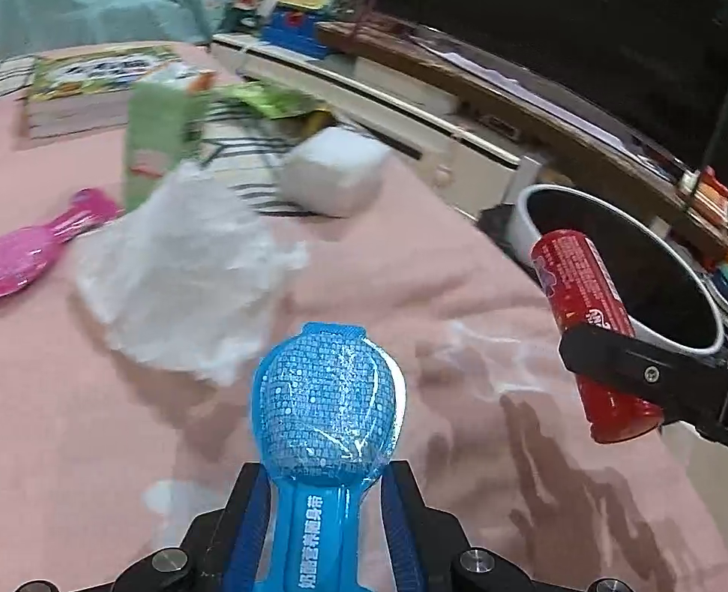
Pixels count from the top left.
**Question:** Give me the depth of the crumpled wrapper at <187, 271>.
(A) 55.7cm
(B) 15.8cm
(C) 24.1cm
(D) 36.6cm
**Answer:** B

**Question:** With the blue blister pack at <325, 458> as zero, what's the depth of the spot at <357, 146>?
(A) 19.7cm
(B) 32.6cm
**Answer:** A

**Question:** If I'm looking through this camera, how far away is the spot at <263, 353>?
(A) 4.6cm
(B) 9.4cm
(C) 38.5cm
(D) 19.0cm
**Answer:** D

**Question:** I'm trying to figure out if the spot at <625, 505> or the spot at <76, 499> is closer to the camera. Which?
(A) the spot at <76, 499>
(B) the spot at <625, 505>
**Answer:** A

